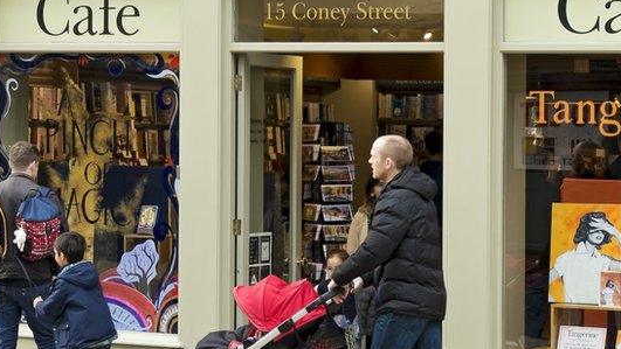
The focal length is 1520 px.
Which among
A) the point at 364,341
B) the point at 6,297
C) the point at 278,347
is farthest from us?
the point at 364,341

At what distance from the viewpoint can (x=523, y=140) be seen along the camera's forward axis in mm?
10388

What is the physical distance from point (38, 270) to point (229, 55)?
2.08 meters

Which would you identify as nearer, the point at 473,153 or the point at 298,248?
the point at 473,153

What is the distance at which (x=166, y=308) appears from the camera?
1156 cm

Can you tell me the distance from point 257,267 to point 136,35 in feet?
6.49

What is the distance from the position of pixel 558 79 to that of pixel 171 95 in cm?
297

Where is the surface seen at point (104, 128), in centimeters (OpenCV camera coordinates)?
(-159, -35, 1188)

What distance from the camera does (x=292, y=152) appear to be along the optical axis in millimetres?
12061

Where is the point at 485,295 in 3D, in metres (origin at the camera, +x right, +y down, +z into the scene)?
(1.18, 0.82, 10.25)

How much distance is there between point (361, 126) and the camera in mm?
14170

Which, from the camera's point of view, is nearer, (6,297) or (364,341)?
(6,297)

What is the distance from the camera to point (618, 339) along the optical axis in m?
10.2

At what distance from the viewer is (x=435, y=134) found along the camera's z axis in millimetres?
13567

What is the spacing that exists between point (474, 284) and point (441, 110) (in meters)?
3.94

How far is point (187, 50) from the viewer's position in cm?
1121

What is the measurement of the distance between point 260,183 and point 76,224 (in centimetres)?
153

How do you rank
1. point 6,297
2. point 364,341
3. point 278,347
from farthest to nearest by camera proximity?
point 364,341, point 6,297, point 278,347

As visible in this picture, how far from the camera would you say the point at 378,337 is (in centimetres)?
881

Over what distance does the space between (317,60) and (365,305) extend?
10.2 feet

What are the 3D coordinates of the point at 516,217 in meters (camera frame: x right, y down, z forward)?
(1.42, 0.30, 10.44)

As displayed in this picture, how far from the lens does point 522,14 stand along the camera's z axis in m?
10.3
